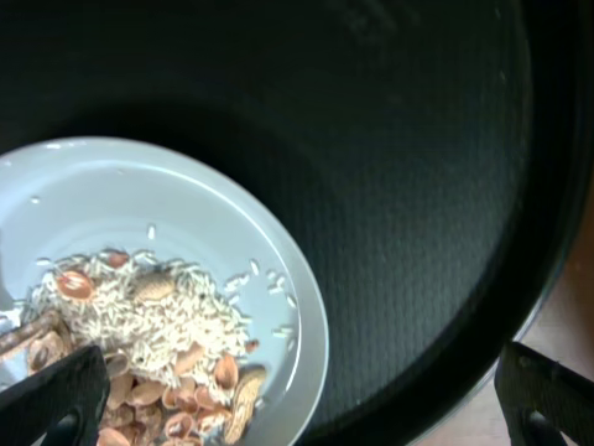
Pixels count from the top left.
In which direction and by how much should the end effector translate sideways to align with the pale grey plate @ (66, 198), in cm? Left by 10.6 cm
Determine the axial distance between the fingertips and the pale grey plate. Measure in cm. ~9.3 cm
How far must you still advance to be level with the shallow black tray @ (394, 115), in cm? ~10.6 cm
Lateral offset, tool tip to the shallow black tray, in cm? Right by 3.9 cm
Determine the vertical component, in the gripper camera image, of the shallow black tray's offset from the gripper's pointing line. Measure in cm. Up by 3.7 cm
